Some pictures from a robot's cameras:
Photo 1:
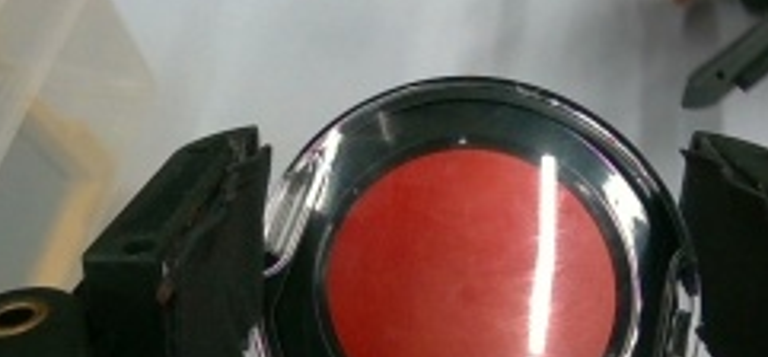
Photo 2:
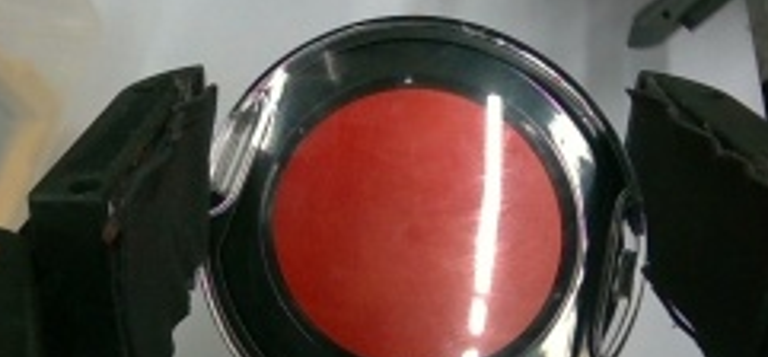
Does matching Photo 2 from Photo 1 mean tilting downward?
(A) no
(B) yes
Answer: (B)
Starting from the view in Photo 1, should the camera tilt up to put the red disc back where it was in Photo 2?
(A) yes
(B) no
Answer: (B)
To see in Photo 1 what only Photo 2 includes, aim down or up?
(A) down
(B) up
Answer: (A)
